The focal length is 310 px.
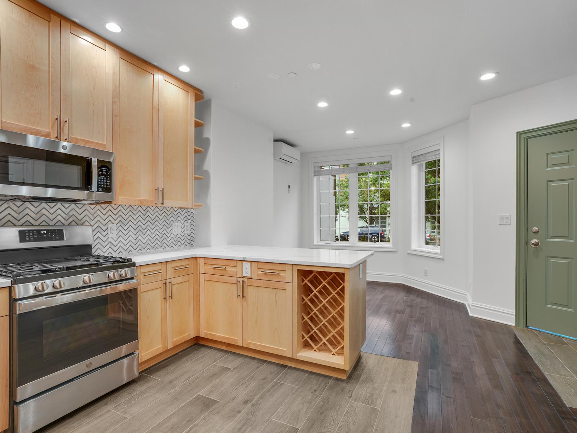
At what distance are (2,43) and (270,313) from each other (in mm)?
2528

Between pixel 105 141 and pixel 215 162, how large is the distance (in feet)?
4.41

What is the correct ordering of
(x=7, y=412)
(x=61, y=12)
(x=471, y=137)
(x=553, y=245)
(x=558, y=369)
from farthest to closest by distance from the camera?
(x=471, y=137) > (x=553, y=245) > (x=558, y=369) > (x=61, y=12) > (x=7, y=412)

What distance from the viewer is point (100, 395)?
80.2 inches

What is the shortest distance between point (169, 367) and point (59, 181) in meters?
1.64

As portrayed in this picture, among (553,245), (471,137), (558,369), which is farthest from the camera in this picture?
(471,137)

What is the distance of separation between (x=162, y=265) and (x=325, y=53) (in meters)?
2.25

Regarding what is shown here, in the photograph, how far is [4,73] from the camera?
1.85 metres

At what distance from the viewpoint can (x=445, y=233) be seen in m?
4.91

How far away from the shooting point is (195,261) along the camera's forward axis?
9.65 feet

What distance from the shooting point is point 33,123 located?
198 cm

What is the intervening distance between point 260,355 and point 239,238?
5.55ft

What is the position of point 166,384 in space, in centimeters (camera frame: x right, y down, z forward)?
(-90, 124, 229)

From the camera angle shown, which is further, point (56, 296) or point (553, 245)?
point (553, 245)

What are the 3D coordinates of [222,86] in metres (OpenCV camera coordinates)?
(-0.70, -1.37, 3.28)

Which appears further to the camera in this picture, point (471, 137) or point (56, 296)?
point (471, 137)

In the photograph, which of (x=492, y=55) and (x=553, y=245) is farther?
(x=553, y=245)

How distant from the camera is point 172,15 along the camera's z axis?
2132 mm

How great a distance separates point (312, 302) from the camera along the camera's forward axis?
2.67 metres

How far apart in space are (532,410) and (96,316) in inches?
113

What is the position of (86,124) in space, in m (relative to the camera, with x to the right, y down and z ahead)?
(-1.49, -0.68, 2.28)

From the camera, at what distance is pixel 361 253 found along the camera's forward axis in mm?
2787

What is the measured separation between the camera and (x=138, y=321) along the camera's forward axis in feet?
7.75
